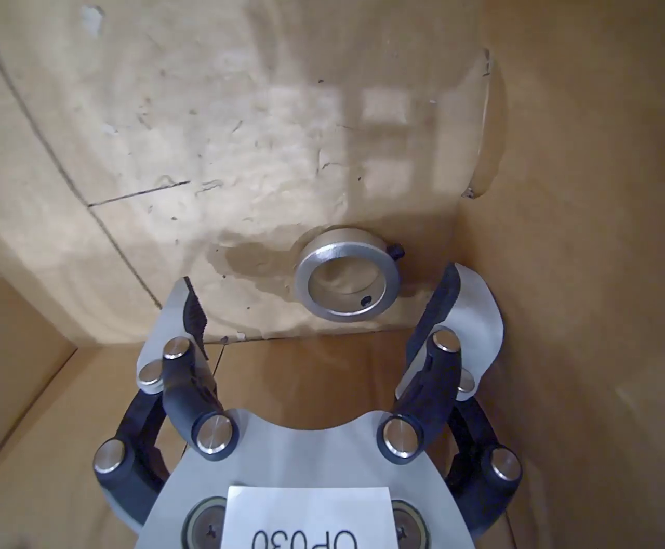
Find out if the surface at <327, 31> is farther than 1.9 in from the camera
Yes.

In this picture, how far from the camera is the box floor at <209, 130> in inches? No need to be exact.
4 in from the camera.

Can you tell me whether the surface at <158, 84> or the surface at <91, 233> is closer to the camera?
The surface at <158, 84>, by the look of it.

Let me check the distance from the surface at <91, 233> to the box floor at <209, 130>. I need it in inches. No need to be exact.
Best guess: 4 in.

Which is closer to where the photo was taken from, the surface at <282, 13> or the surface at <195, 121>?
Going with the surface at <282, 13>.

